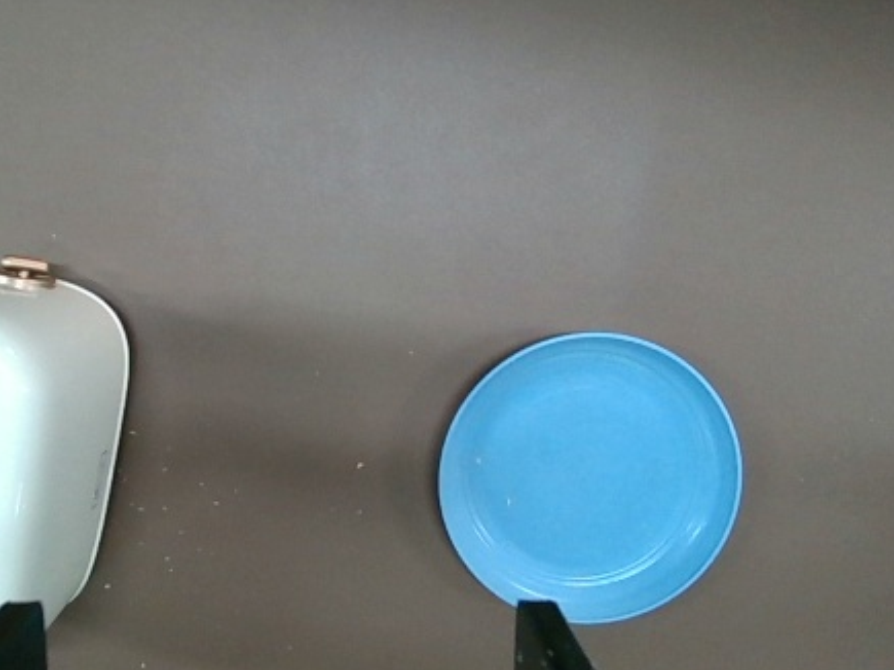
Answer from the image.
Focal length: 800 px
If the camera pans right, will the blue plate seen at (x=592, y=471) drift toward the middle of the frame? yes
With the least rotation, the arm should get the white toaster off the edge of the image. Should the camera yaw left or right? right
